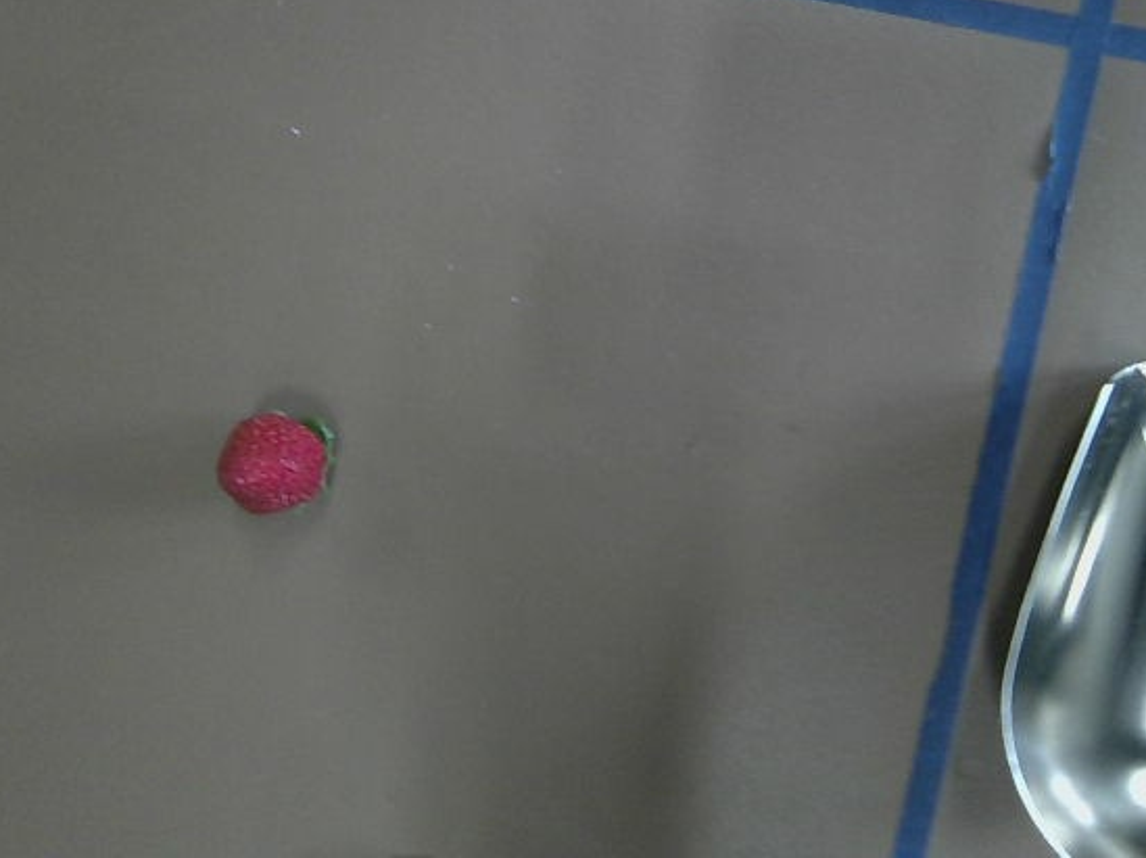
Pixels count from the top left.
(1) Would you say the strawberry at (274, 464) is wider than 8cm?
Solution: No
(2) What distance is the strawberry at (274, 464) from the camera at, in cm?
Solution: 29.4cm
